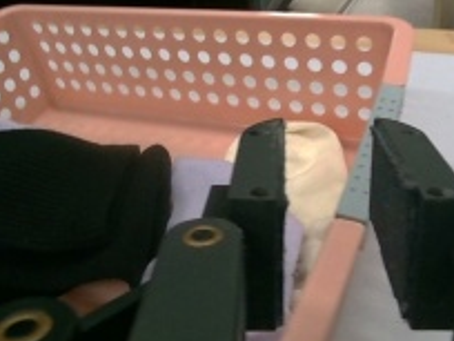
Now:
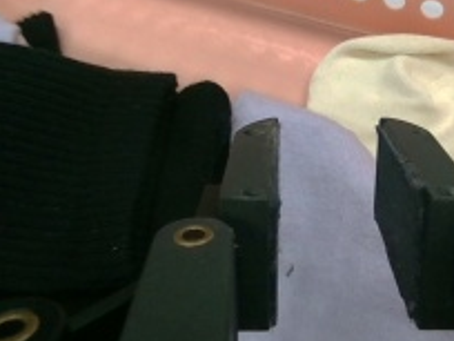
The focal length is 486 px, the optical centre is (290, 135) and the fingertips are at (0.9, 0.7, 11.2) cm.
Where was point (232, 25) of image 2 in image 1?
[179, 133]
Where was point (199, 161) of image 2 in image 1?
[149, 201]
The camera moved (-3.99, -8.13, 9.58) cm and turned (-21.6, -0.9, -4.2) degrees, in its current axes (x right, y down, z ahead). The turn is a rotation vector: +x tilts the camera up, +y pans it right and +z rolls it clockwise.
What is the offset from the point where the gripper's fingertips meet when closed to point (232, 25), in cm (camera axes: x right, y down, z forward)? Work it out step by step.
Match in image 1: (179, 133)
Lens distortion: small
Without the rotation = (179, 133) rotated by (21.6, 0.9, 4.2) degrees = (186, -68)
Disparity in y = -68 - 25 = -93 px
Pixels from centre = -68 - 135 = -203 px
Depth = (focal length * move down - pixels from centre * move ahead) / disparity = (486 * (-8.13) - (-203) * 9.58) / (-93) = (-3951.18 - (-1944.74)) / (-93) = -2006.44 / (-93) = 21.6 cm
Right of the camera = (x - centre x) * depth / focal length = (232 - 290) * 21.6 / 486 = -2.6 cm
Down from the camera = (y - centre y) * depth / focal length = (25 - 135) * 21.6 / 486 = -4.9 cm
From the fingertips = (right, down, depth) - fingertips = (-2.6, -4.9, 21.6) - (0.9, 0.7, 11.2) = (-3.5, -5.6, 10.4) cm
Between the fingers? no
